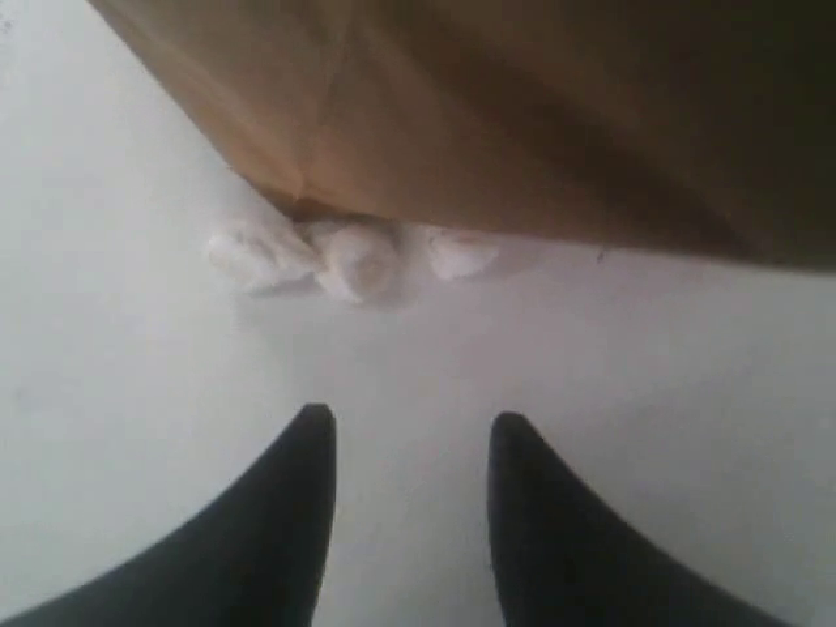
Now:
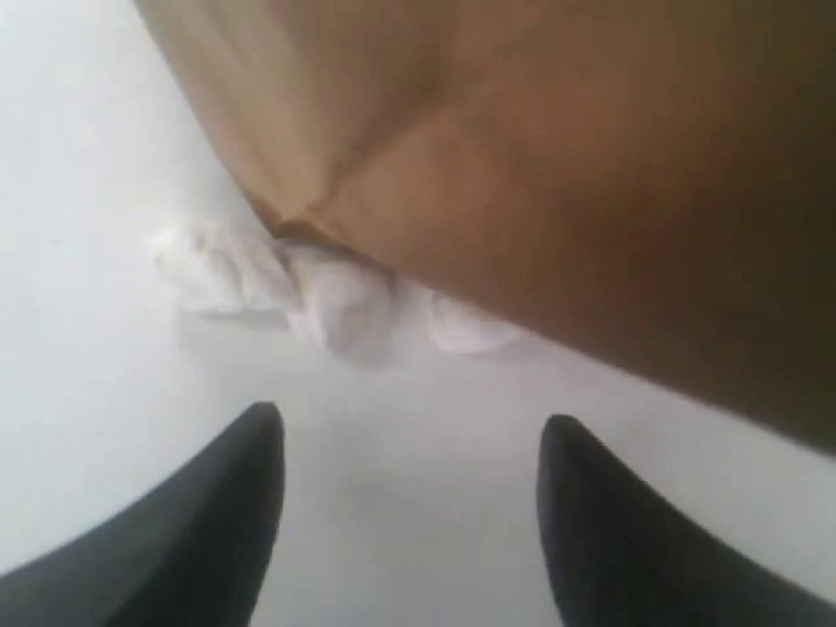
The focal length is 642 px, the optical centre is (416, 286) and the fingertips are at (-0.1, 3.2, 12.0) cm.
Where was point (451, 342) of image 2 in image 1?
[449, 270]
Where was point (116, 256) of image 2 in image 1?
[180, 264]
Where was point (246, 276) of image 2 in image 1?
[279, 255]
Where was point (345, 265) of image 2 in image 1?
[353, 228]
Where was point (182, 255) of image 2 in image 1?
[228, 250]
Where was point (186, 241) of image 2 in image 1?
[229, 239]
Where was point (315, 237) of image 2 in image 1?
[325, 212]
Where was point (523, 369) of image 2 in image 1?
[518, 280]
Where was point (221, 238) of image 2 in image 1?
[254, 230]
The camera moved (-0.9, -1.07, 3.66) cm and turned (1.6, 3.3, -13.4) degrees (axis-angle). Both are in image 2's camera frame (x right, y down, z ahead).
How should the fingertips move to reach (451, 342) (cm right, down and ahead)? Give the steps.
Same point in image 1: (449, 270)
Lens distortion: small
Corrected for the turn = (449, 270) rotated by (-1.6, -3.3, 13.4) degrees = (413, 292)
Shift in y = 292 - 342 = -50 px
Pixels from centre = 292 - 286 = 6 px
Depth = (focal length * move down - pixels from centre * move ahead) / shift = (642 * (-1.07) - 6 * 3.66) / (-50) = (-686.94 - 21.96) / (-50) = -708.9 / (-50) = 14.2 cm
Right of the camera = (x - centre x) * depth / focal length = (451 - 416) * 14.2 / 642 = 0.8 cm
Down from the camera = (y - centre y) * depth / focal length = (342 - 286) * 14.2 / 642 = 1.2 cm
From the fingertips = (right, down, depth) - fingertips = (0.8, 1.2, 14.2) - (-0.1, 3.2, 12.0) = (0.9, -2.0, 2.2) cm
Would the fingertips close on that exact spot? no
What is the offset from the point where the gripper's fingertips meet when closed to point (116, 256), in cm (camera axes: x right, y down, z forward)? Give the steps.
Same point in image 1: (180, 264)
Lens distortion: small
Corrected for the turn = (180, 264) rotated by (-1.6, -3.3, 13.4) degrees = (148, 222)
Shift in y = 222 - 256 = -34 px
Pixels from centre = 222 - 286 = -64 px
Depth = (focal length * move down - pixels from centre * move ahead) / shift = (642 * (-1.07) - (-64) * 3.66) / (-34) = (-686.94 - (-234.24)) / (-34) = -452.7 / (-34) = 13.3 cm
Right of the camera = (x - centre x) * depth / focal length = (116 - 416) * 13.3 / 642 = -6.2 cm
Down from the camera = (y - centre y) * depth / focal length = (256 - 286) * 13.3 / 642 = -0.6 cm
From the fingertips = (right, down, depth) - fingertips = (-6.2, -0.6, 13.3) - (-0.1, 3.2, 12.0) = (-6.1, -3.8, 1.3) cm
Would the fingertips close on that exact spot? no
